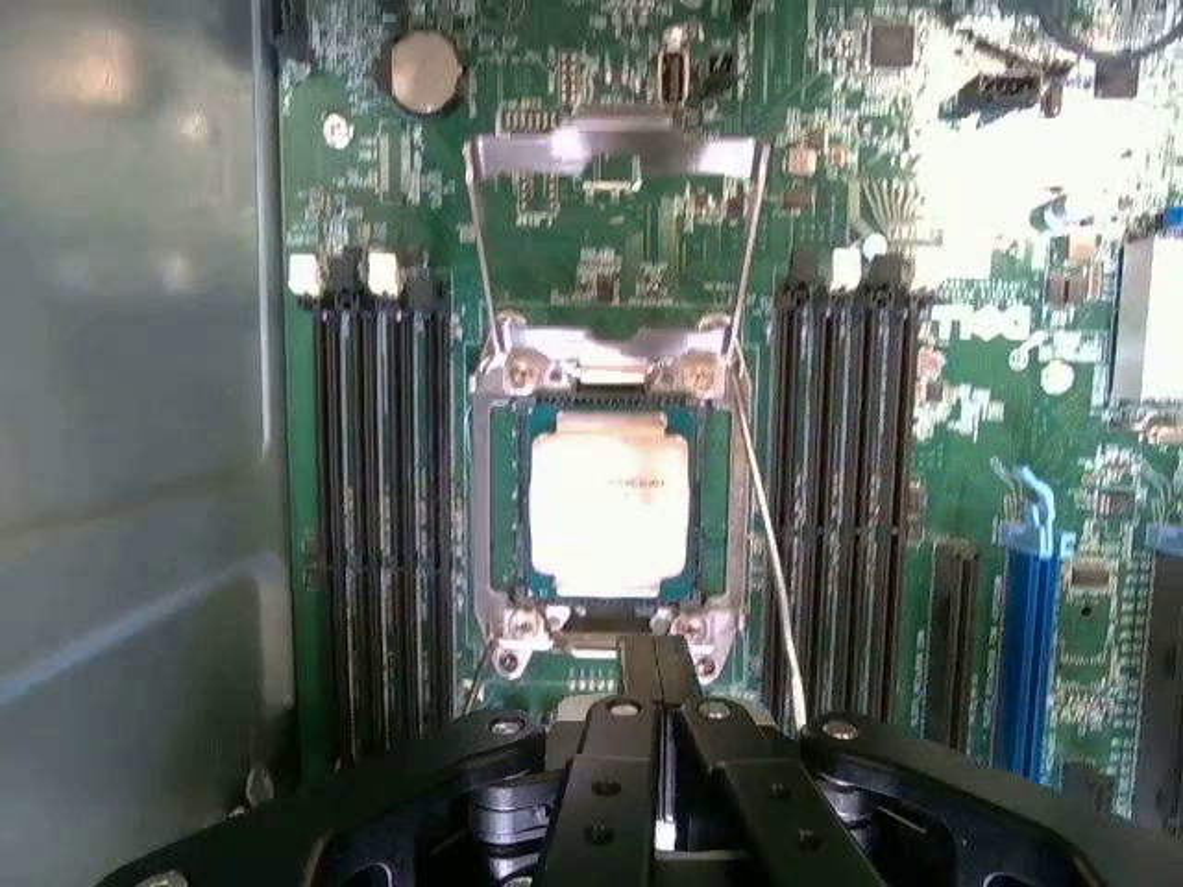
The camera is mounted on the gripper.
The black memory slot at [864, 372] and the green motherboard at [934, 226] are 4.3 cm apart.
